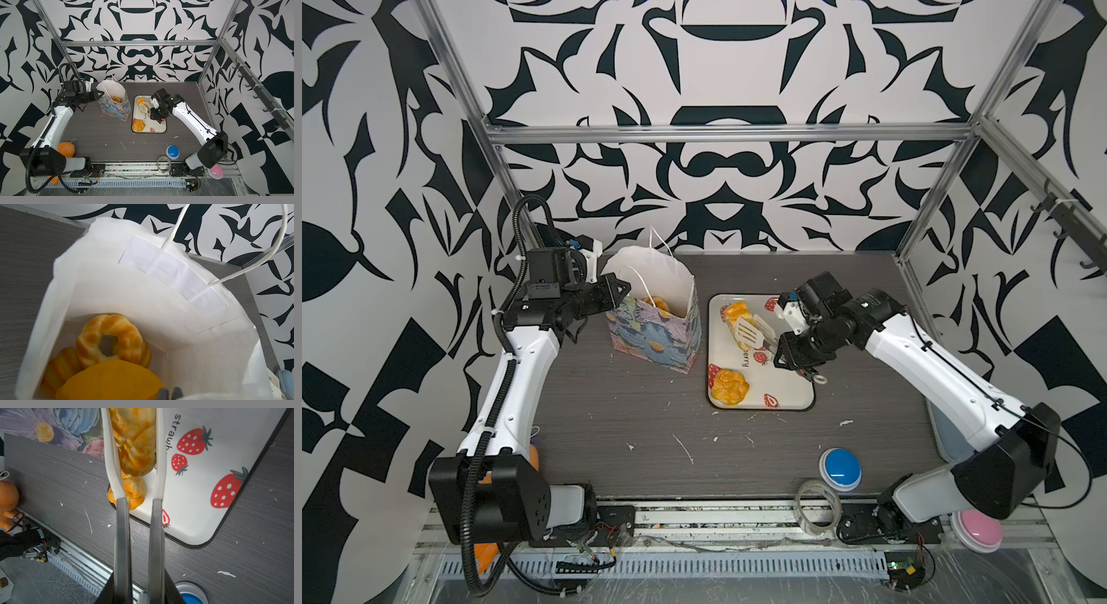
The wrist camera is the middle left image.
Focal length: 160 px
sideways alignment to the striped loaf at (x=62, y=368) (centimeters): left by 15
the striped loaf at (x=62, y=368) along-axis offset from the fingertips (centimeters): 11
